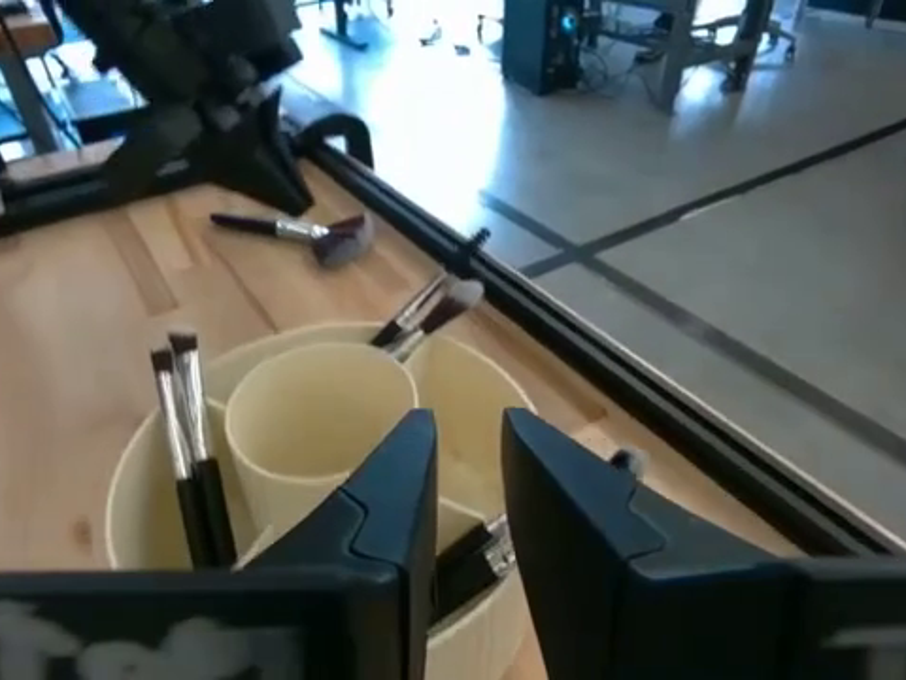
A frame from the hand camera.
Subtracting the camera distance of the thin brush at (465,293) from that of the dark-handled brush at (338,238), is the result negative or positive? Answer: positive
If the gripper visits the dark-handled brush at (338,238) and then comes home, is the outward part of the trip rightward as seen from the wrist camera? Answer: no
